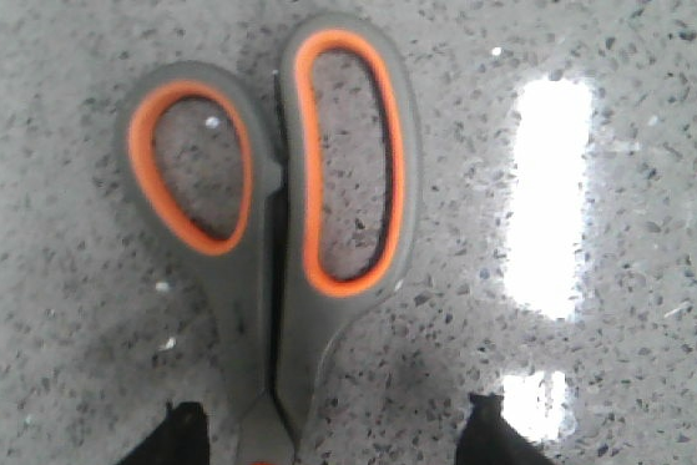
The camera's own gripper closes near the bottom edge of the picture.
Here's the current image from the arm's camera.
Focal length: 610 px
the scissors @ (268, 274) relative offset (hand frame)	Left 1.7 cm, up 1.5 cm, forward 5.4 cm
